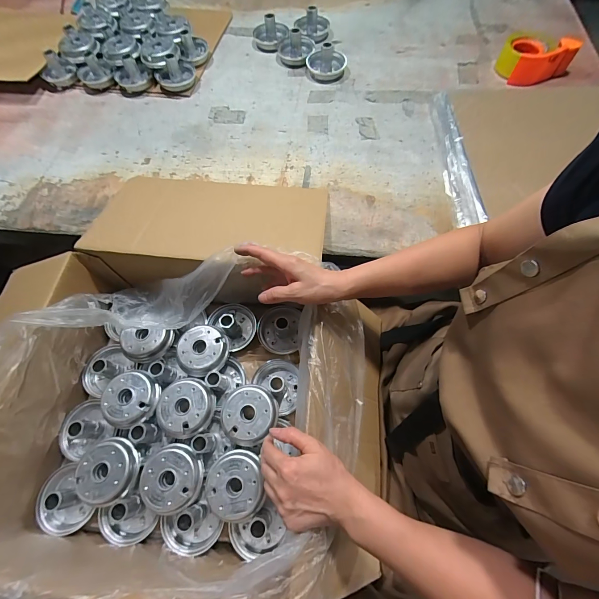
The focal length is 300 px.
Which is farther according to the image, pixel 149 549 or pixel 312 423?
pixel 149 549

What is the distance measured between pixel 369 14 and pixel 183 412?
4.049ft

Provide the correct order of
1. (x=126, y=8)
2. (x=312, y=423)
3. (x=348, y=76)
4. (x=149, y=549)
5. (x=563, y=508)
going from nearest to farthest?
(x=563, y=508)
(x=312, y=423)
(x=149, y=549)
(x=348, y=76)
(x=126, y=8)

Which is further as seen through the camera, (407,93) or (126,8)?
(126,8)

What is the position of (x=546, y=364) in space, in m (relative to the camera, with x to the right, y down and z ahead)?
(0.197, 0.052, 0.241)

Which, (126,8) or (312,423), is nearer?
(312,423)

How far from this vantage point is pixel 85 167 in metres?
0.663

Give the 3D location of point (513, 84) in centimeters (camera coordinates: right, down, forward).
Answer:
(53.4, -53.7, 75.4)

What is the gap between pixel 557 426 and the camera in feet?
0.730

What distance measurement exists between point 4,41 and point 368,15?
106.9 centimetres

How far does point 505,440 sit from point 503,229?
0.803ft

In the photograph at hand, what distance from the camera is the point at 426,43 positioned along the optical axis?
2.826ft

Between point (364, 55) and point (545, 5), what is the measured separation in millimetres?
660

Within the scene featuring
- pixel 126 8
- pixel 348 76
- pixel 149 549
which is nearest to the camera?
pixel 149 549

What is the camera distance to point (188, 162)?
2.134ft

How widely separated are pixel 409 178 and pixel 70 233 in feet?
2.237

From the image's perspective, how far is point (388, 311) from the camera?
61.4 cm

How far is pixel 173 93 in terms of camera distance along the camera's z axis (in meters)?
0.758

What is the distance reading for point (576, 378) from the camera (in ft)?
0.711

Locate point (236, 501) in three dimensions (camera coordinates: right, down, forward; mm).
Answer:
(-89, 285, 428)

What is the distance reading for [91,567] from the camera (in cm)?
37.6

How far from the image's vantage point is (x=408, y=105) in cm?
72.7

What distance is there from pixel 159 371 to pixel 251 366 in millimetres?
157
